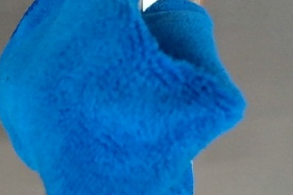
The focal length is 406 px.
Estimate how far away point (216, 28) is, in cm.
36.7
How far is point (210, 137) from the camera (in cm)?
12.6
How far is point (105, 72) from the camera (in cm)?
13.2
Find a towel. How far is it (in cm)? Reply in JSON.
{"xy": [114, 107], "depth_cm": 12.9}
